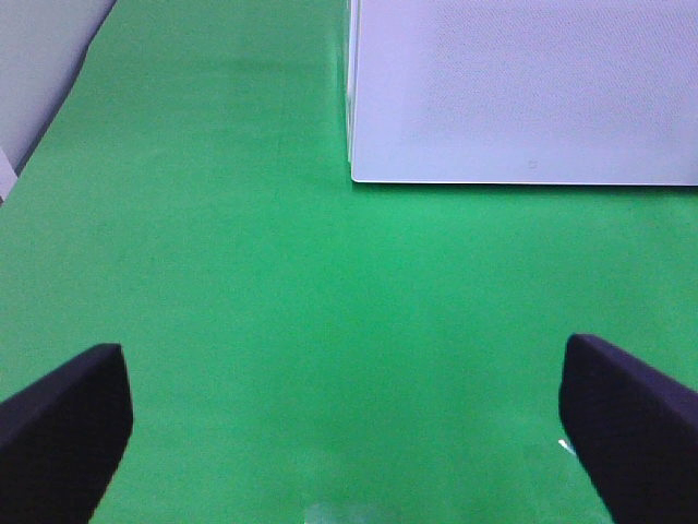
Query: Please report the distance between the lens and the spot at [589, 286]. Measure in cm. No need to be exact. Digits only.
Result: 44
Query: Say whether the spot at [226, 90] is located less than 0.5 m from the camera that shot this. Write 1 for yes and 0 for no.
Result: 0
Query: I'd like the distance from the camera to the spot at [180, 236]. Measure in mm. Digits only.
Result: 476
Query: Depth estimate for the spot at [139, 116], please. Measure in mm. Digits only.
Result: 592
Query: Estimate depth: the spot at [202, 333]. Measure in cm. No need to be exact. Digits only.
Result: 41
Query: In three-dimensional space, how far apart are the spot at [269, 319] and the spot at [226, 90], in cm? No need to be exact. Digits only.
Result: 32
